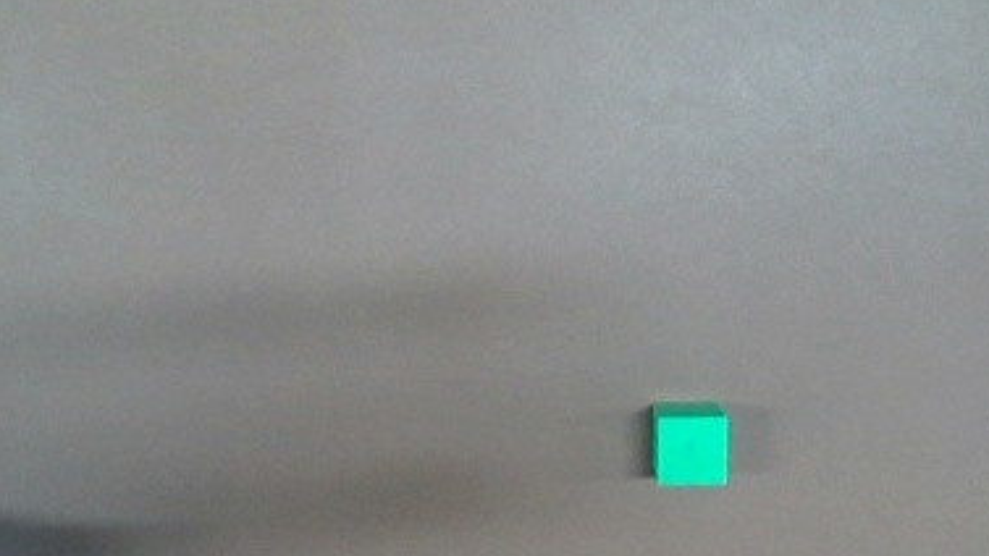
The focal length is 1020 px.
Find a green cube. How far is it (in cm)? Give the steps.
Location: (688, 444)
Endpoints: (691, 402), (691, 486)
Size in the image = 486 − 402 = 84 px
Real size ≈ 4.3 cm
Depth = focal length × real size ÷ size in the image = 1020 × 4.3 ÷ 84 = 52.2 cm
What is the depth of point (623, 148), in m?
0.50
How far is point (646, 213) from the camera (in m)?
0.51
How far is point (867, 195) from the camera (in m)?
0.51
